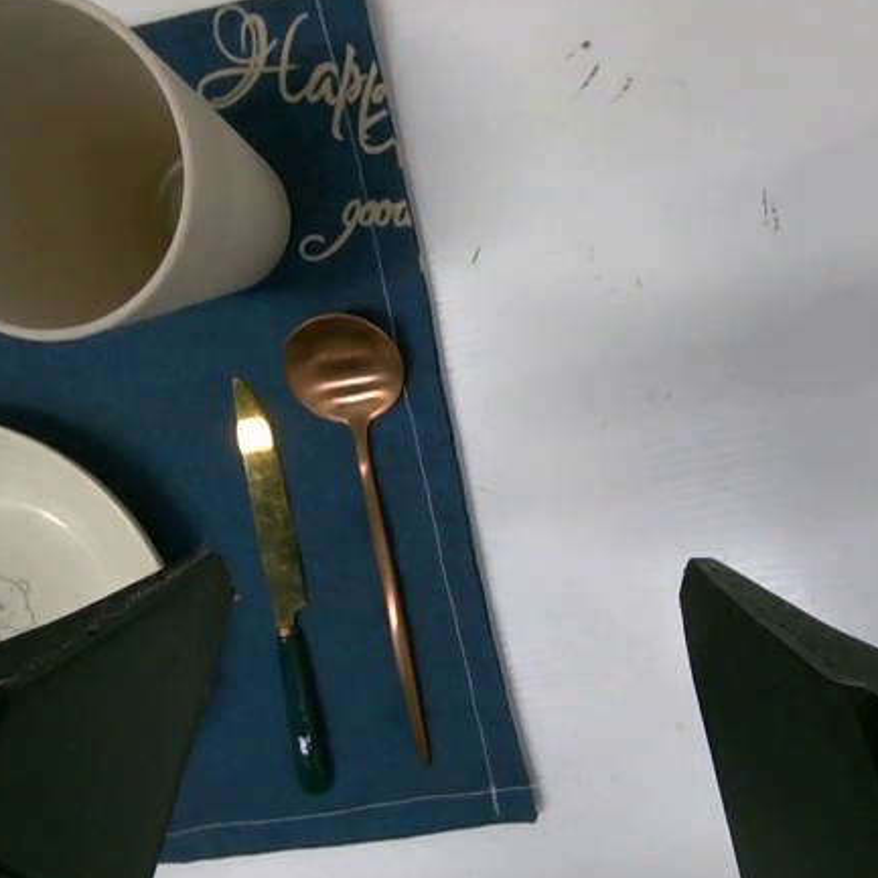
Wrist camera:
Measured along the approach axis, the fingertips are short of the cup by 16.3 cm.
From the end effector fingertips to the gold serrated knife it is 22.2 cm.
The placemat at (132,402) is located 24.9 cm from the end effector's fingertips.
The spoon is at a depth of 31.8 cm.
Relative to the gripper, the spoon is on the left.
